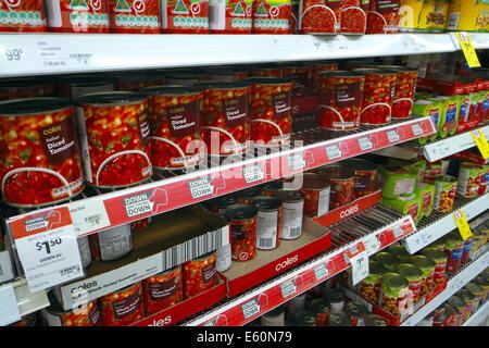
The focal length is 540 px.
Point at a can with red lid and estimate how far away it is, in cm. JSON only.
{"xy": [114, 138], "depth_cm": 69.7}
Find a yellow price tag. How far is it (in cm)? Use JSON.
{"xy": [468, 49], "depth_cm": 107.4}
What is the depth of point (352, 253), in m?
1.06
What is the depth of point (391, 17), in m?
0.94
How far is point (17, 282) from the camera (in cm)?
66.5
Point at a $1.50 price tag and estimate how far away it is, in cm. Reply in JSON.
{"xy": [48, 248], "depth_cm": 64.0}
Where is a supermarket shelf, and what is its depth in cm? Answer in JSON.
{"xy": [233, 175], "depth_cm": 79.4}
